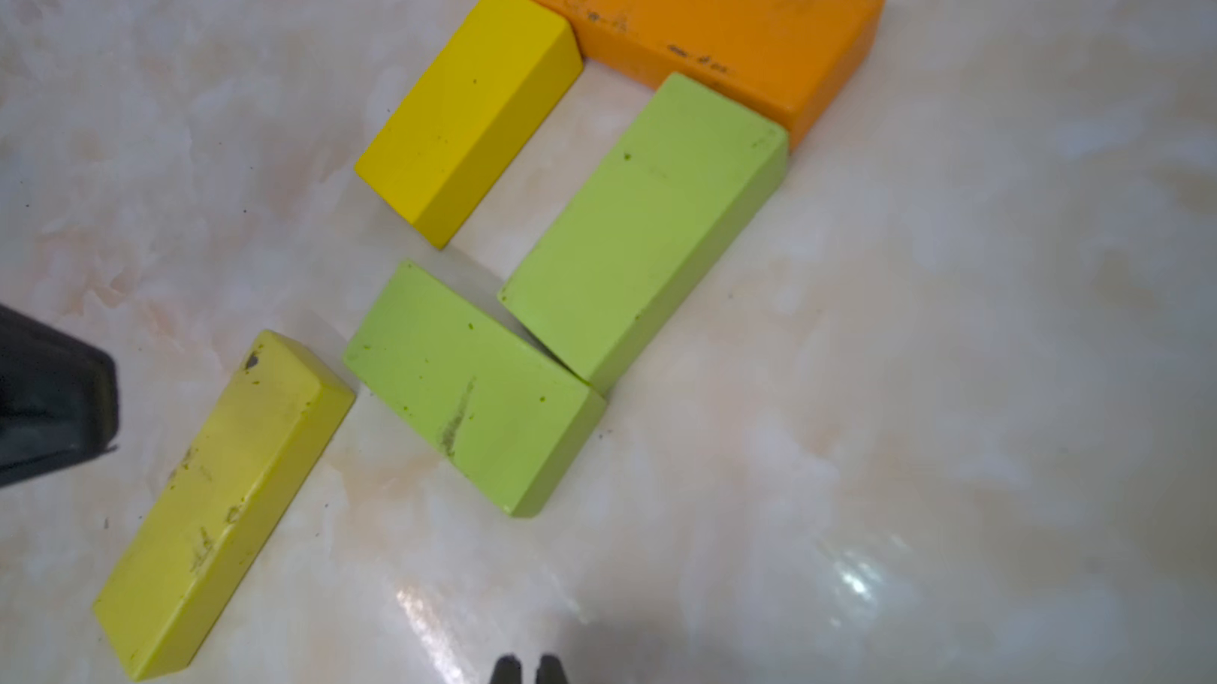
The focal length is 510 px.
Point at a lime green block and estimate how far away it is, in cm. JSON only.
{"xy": [488, 399], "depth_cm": 10.9}
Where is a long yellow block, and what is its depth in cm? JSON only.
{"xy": [278, 412], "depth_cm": 13.1}
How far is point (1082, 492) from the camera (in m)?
0.08
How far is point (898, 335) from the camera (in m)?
0.10
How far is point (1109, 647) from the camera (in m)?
0.08
